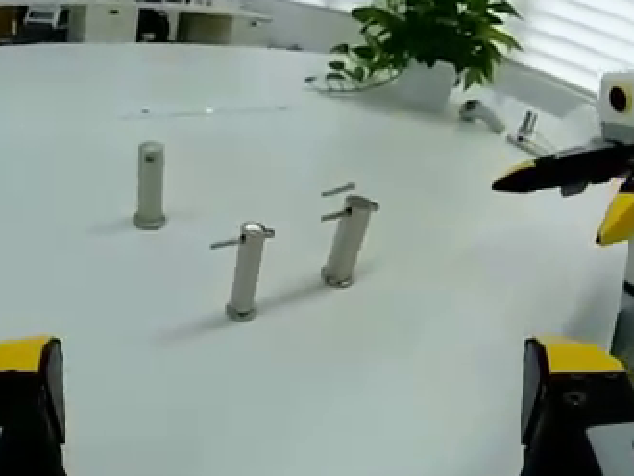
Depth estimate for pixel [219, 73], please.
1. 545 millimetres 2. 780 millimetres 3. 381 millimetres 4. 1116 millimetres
2

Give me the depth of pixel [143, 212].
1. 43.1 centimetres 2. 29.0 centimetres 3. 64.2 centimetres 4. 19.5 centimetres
2

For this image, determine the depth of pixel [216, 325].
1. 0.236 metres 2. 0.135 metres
1

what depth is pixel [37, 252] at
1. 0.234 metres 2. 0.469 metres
1

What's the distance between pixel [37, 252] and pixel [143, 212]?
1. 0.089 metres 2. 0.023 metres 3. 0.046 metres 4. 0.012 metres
1

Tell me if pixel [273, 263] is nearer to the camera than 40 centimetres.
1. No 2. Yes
2

